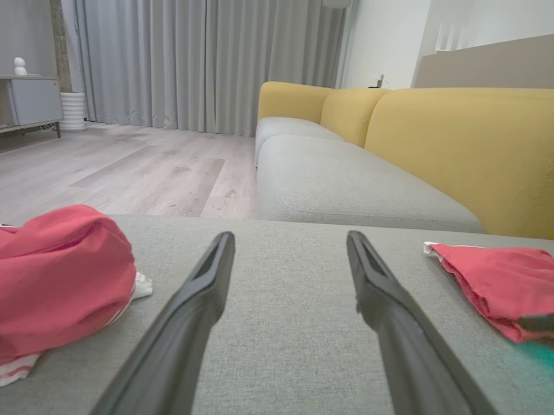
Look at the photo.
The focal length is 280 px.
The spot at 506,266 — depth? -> About 28.8 cm
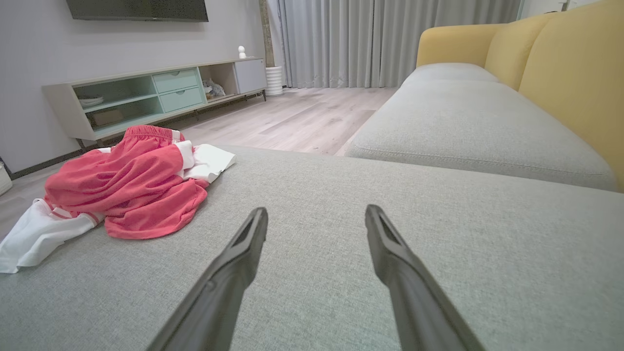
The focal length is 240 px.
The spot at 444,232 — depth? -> About 23.6 cm
